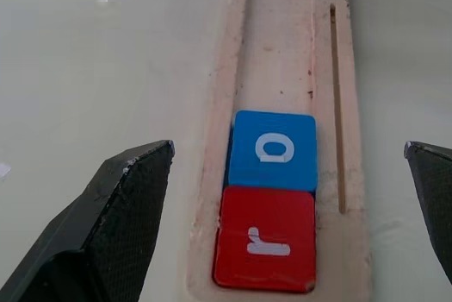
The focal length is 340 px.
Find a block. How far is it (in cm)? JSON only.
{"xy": [273, 154], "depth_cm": 12.1}
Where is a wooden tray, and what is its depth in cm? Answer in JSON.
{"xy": [287, 50], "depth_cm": 15.4}
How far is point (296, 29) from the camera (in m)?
0.161
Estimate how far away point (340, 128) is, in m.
0.134
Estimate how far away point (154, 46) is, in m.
0.152
